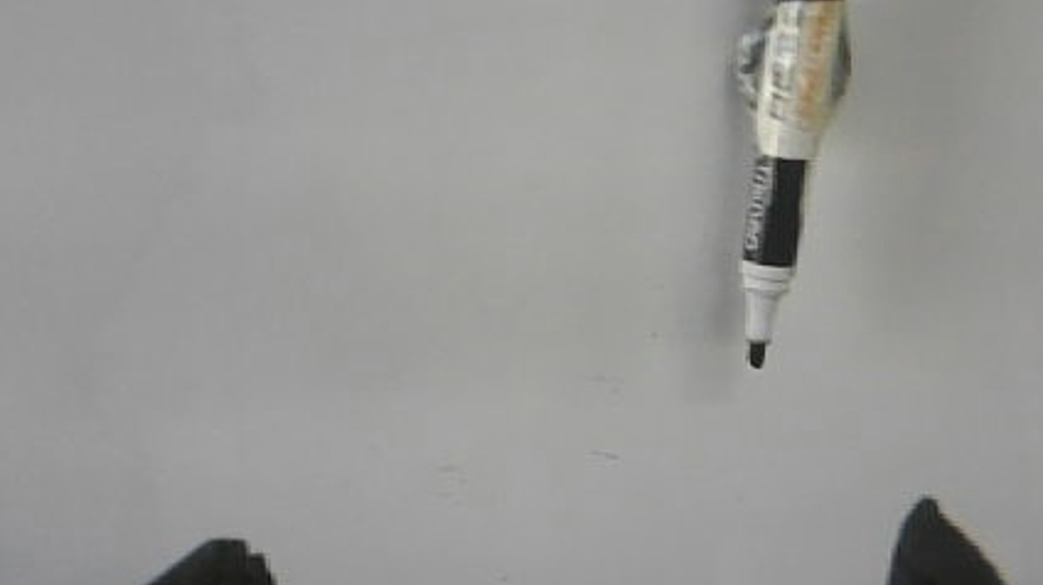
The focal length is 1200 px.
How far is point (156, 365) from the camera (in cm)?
35.4
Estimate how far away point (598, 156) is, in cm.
33.2
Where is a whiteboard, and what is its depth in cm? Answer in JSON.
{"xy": [271, 175], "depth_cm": 33.4}
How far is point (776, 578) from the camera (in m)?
0.38
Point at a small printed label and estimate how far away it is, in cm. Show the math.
Pixel: (795, 102)
Opposite edges: (789, 155), (808, 2)
Apparent span = sqrt((808 - 789)^2 + (155 - 2)^2) = 154 px
True span: about 3.7 cm
Distance from the camera = focal length * true span / apparent span = 1200 * 3.7 / 154 = 28.8 cm
